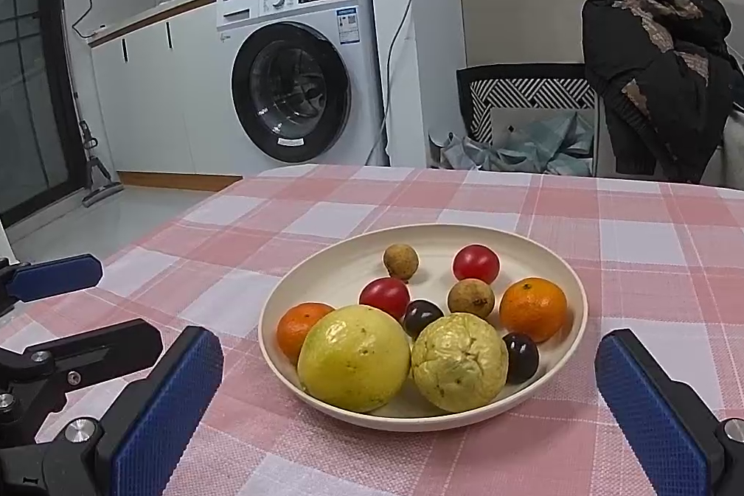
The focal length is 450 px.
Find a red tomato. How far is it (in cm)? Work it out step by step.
Pixel: (475, 260)
Opposite edges: (453, 261), (499, 265)
Span in the image = √((499 − 453)² + (265 − 261)²) = 46 px
Real span ≈ 3.1 cm
Distance = focal length × real span ÷ span in the image = 450 × 3.1 ÷ 46 = 30.3 cm
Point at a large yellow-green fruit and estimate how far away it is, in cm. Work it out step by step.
Pixel: (352, 363)
Opposite edges: (308, 334), (403, 382)
Span in the image = √((403 − 308)² + (382 − 334)²) = 106 px
Real span ≈ 4.9 cm
Distance = focal length × real span ÷ span in the image = 450 × 4.9 ÷ 106 = 20.8 cm
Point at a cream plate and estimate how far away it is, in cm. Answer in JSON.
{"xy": [332, 277], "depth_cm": 32.9}
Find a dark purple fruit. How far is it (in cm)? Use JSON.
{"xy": [520, 350], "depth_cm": 21.8}
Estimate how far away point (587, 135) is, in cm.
165.0
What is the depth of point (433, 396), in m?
0.193
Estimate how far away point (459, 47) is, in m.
1.688
